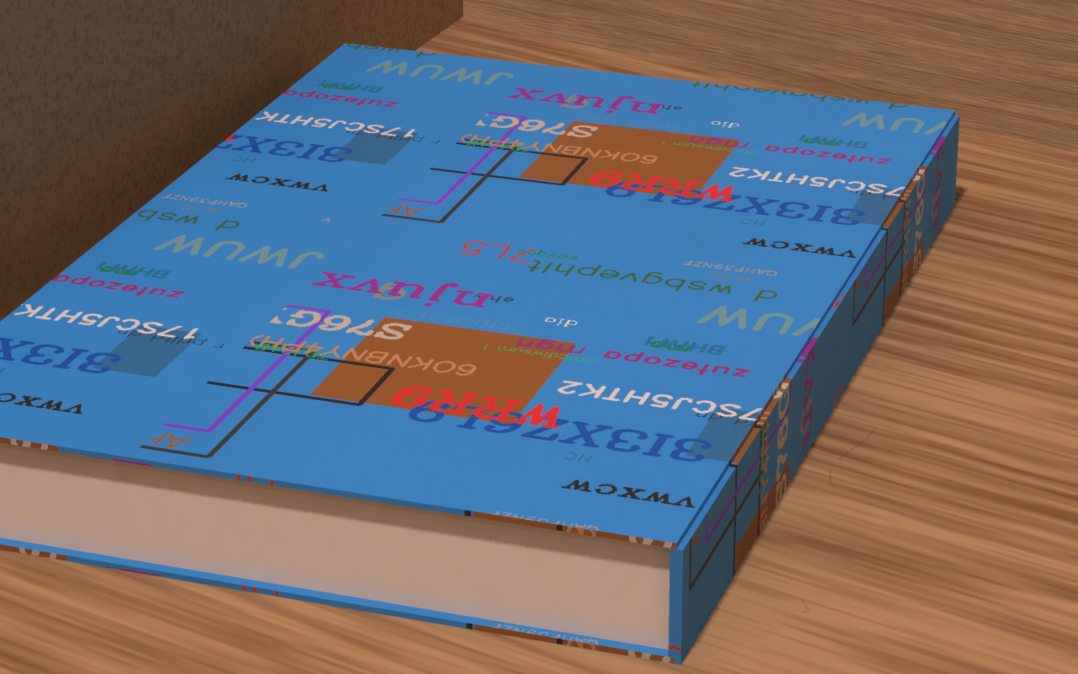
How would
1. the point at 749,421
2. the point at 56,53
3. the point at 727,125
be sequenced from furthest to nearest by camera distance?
the point at 727,125 → the point at 56,53 → the point at 749,421

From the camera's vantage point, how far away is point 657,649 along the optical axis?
46.1cm

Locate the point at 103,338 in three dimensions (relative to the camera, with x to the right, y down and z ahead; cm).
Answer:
(-7.3, 0.0, 51.8)

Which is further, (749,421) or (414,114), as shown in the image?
(414,114)

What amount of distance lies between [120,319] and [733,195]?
0.12 m

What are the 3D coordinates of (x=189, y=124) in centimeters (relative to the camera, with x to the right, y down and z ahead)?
(-7.0, -4.3, 61.9)

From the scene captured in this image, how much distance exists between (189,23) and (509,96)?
6.7cm

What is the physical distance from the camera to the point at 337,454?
1.566 feet

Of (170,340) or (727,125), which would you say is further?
(727,125)

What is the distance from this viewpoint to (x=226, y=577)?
481 mm

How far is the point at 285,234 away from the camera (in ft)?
1.83

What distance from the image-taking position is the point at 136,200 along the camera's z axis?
60.4cm

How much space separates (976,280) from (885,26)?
2.11 meters

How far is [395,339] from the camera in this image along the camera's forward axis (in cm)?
51.7

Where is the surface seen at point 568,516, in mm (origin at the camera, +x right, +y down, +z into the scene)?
(4, 27, 458)

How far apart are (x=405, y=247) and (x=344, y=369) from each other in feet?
0.17

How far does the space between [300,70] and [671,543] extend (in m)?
0.24

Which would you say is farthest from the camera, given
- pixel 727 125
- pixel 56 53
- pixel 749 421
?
pixel 727 125

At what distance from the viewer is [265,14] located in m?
0.64

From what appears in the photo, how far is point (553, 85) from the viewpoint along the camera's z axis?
2.074 ft

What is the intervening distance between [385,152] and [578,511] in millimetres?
155

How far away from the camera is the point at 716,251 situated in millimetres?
551
